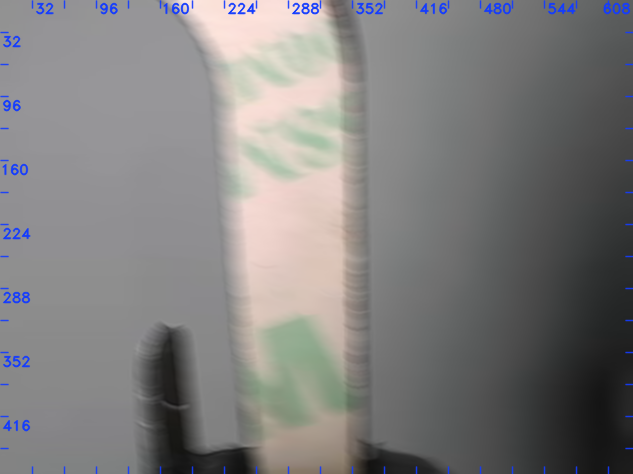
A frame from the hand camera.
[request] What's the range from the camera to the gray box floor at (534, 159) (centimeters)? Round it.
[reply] 19 cm
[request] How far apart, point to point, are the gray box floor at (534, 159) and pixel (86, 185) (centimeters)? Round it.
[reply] 8 cm
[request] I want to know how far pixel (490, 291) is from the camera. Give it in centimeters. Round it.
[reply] 20 cm
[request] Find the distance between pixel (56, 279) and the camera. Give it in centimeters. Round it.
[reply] 23 cm
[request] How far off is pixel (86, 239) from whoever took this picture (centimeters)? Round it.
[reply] 22 cm
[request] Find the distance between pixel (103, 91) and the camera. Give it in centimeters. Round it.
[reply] 21 cm
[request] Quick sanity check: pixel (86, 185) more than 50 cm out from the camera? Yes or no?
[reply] no
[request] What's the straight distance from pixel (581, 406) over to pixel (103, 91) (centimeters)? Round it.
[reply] 10 cm
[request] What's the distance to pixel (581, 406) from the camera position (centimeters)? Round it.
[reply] 21 cm
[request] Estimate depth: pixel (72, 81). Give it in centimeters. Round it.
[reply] 21 cm
